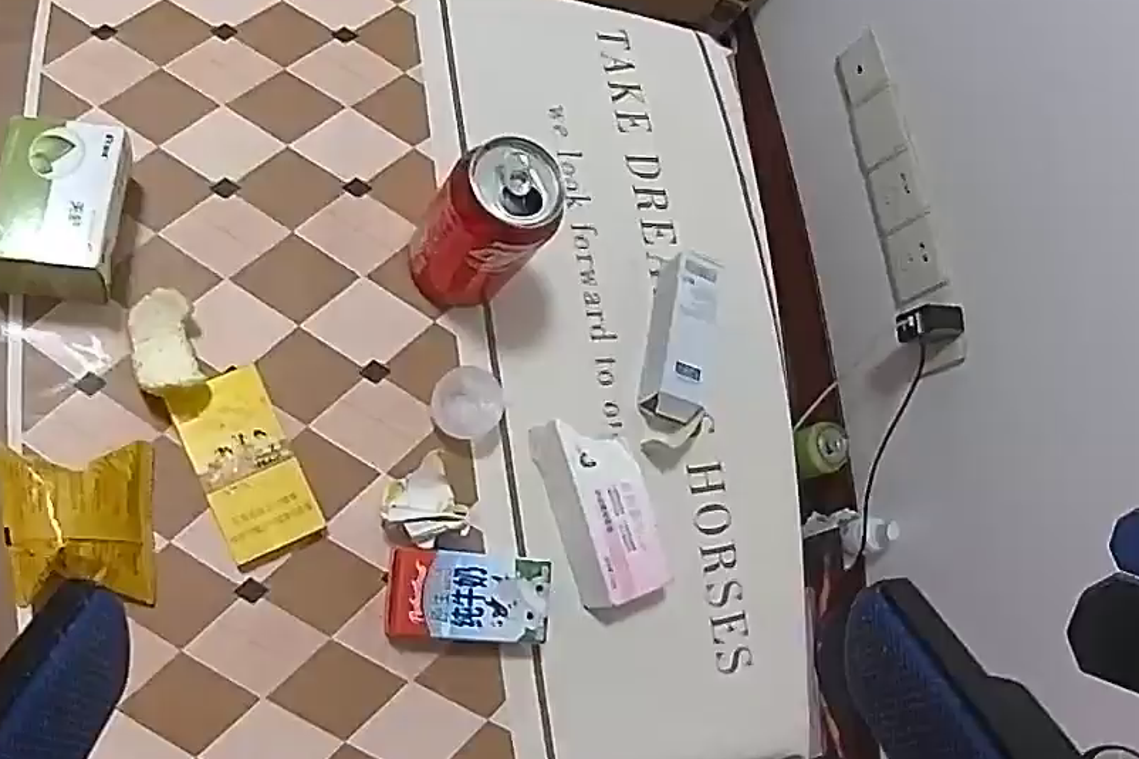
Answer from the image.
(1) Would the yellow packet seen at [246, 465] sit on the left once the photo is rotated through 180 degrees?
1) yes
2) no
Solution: 2)
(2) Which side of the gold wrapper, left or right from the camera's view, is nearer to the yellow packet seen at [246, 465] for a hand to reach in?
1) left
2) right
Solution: 2)
